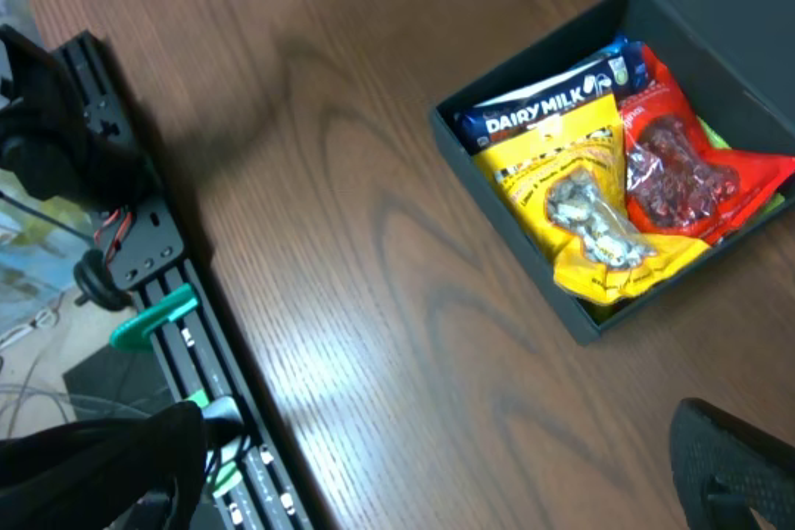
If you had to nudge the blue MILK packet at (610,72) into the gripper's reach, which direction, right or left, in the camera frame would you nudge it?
Left

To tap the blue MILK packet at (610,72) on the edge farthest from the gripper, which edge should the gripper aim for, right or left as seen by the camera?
Right

